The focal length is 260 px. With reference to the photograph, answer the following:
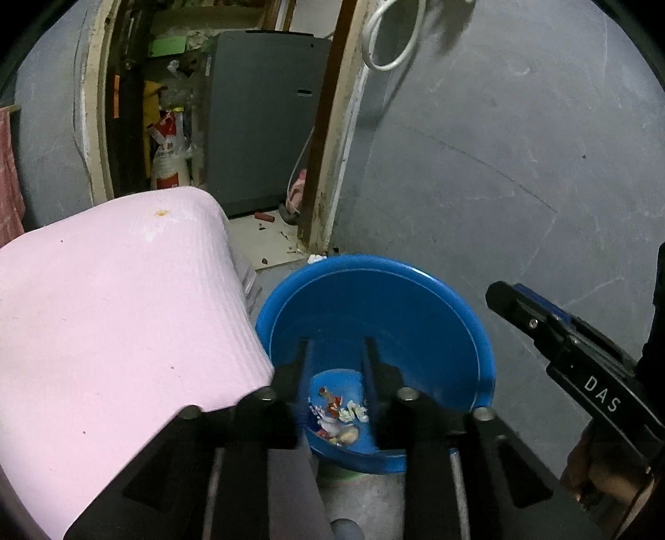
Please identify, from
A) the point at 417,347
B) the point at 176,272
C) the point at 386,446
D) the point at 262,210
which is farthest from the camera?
the point at 262,210

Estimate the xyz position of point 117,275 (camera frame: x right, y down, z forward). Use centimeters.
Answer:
(-15.2, -0.3, 13.0)

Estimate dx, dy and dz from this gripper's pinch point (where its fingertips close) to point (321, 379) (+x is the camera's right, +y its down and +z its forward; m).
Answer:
(-0.024, 0.157, 0.339)

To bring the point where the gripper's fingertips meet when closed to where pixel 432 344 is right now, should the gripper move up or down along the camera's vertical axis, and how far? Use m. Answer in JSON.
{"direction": "down", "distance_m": 0.059}

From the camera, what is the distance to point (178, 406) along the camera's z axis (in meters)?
0.088

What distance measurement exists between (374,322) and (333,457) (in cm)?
25.7

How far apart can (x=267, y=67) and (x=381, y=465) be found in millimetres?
1136

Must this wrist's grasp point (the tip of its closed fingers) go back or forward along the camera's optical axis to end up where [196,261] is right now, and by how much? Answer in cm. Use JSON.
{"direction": "forward", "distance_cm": 2.9}

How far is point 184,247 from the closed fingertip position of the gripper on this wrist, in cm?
13.2

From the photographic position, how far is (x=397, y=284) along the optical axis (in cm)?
34.8

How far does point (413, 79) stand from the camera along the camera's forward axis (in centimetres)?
53.8

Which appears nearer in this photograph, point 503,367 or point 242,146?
point 503,367

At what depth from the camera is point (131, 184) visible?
3.314 ft

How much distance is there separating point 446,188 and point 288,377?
2.133ft

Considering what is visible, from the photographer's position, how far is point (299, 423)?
0.077 meters

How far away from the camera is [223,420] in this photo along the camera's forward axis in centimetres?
7.1

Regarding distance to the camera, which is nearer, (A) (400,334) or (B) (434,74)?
(A) (400,334)

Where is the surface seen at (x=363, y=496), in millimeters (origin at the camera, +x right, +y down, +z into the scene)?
(58, 436, 373)

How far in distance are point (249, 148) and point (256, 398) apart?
1.059 metres

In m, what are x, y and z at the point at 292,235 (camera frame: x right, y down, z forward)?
(-0.182, -0.194, 1.091)

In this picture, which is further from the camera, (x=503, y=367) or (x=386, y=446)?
(x=503, y=367)

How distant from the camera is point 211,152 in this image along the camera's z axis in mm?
819

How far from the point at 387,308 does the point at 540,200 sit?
1.353 feet

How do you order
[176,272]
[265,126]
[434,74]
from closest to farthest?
[176,272], [434,74], [265,126]

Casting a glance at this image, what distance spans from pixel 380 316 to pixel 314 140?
0.688 metres

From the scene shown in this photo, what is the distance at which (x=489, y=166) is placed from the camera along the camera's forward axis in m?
0.469

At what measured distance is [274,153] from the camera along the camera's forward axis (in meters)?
0.984
